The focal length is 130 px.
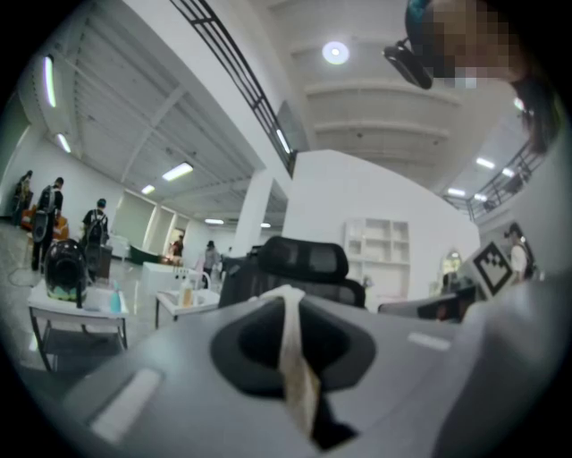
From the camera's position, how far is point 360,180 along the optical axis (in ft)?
7.80

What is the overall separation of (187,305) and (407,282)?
272.4 centimetres

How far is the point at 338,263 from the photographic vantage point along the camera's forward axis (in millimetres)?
496

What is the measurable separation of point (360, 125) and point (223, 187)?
5090 millimetres

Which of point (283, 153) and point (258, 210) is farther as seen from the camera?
point (283, 153)

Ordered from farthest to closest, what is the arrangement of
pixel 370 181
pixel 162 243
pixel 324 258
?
pixel 162 243, pixel 370 181, pixel 324 258

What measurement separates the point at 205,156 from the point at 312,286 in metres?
2.73

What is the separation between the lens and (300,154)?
303.2 cm

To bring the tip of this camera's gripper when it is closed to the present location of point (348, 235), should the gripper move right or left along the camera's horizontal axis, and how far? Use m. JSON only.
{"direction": "right", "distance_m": 0.920}

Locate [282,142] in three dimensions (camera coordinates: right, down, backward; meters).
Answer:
(-0.090, -1.940, -2.683)

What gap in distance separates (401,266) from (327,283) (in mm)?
2067

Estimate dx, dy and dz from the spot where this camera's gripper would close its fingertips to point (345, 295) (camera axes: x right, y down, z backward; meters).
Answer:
(0.219, 0.203, -0.355)

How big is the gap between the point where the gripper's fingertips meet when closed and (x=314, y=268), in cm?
43.0

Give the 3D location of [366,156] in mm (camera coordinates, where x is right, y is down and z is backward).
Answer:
(3683, -3351, -5207)

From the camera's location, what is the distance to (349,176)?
247.2 centimetres

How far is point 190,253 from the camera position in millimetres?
4704

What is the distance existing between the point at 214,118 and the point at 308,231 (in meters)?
2.15

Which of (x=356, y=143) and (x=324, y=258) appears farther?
(x=356, y=143)

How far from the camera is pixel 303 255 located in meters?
0.54

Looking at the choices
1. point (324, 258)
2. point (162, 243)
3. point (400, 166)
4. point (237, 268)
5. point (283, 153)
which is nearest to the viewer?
point (324, 258)

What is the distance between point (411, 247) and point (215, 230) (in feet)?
22.30

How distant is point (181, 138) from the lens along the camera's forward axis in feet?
5.21

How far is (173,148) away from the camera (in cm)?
176.5

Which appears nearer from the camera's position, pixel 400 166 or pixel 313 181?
pixel 313 181

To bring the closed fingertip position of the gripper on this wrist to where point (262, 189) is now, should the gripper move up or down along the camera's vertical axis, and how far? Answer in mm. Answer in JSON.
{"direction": "up", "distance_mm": 626}

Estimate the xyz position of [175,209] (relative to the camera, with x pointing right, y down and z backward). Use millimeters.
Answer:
(-4689, -837, -4677)

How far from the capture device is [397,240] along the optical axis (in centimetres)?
167.8
